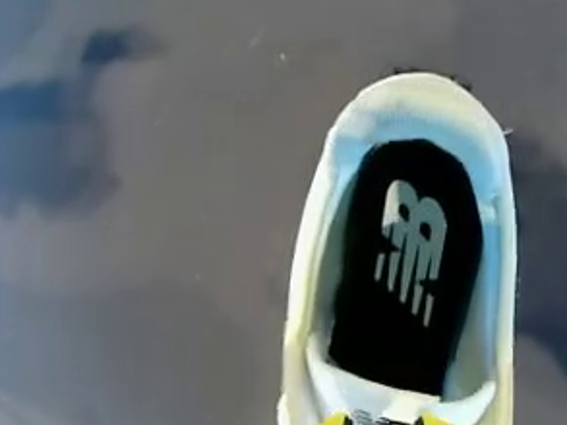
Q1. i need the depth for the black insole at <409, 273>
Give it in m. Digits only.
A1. 0.164

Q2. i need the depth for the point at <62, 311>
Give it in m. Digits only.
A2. 0.273

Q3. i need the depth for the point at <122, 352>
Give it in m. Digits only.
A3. 0.258

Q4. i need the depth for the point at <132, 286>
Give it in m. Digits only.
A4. 0.252

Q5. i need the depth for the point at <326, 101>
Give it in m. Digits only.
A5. 0.213

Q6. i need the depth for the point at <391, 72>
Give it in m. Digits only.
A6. 0.204

